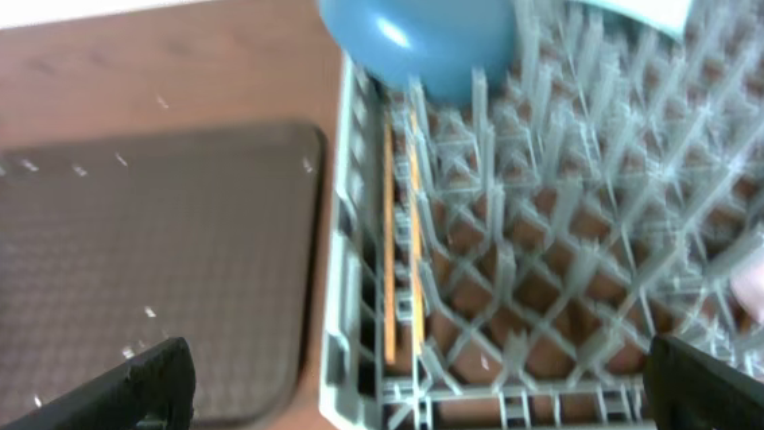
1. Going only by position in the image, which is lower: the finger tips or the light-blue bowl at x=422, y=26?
The finger tips.
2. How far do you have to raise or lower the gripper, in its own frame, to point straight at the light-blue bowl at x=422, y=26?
Up by 6.2 cm.
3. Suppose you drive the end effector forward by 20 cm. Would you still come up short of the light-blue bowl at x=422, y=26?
Yes.
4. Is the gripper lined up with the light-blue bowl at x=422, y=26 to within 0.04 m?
No.
